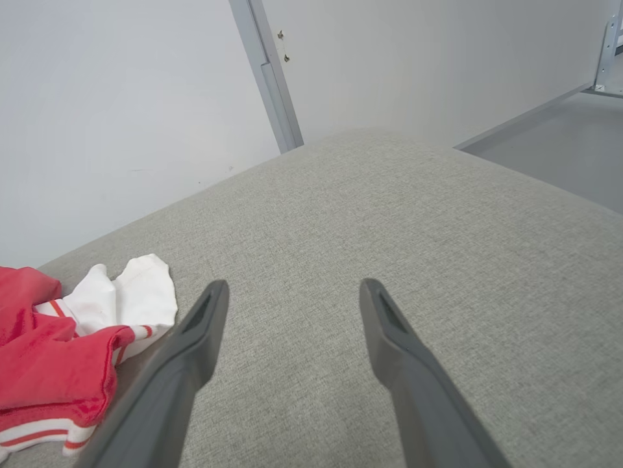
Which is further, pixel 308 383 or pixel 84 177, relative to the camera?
pixel 84 177

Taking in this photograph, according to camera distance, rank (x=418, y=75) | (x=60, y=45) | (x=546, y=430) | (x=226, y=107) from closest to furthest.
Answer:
1. (x=546, y=430)
2. (x=60, y=45)
3. (x=226, y=107)
4. (x=418, y=75)

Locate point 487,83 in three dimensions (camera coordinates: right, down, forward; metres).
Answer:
(0.436, -0.375, 0.818)

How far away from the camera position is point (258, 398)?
17.5 cm

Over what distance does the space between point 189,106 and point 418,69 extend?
1.655 ft

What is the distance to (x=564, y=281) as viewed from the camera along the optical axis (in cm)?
19.9

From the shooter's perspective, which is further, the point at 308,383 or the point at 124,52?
the point at 124,52

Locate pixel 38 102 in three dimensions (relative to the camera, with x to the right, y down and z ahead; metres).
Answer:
(-0.379, -0.183, 0.404)

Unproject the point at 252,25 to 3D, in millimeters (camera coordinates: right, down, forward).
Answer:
(-100, -353, 526)

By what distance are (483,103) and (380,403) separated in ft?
2.94

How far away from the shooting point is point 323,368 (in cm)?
18.1

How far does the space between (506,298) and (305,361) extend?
0.13 metres

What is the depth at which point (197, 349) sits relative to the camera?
0.07 meters

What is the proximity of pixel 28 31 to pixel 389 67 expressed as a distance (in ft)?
2.02

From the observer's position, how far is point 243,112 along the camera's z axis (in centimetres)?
53.2

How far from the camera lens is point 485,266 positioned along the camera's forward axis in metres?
0.22

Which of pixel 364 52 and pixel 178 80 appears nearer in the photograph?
pixel 178 80

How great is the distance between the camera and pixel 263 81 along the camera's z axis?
1.798ft

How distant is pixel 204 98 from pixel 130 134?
4.99 inches

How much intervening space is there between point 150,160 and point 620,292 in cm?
55.6

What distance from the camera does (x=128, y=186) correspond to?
0.50 metres

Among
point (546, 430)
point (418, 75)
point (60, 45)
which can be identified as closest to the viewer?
point (546, 430)

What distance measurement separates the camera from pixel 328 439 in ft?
0.51
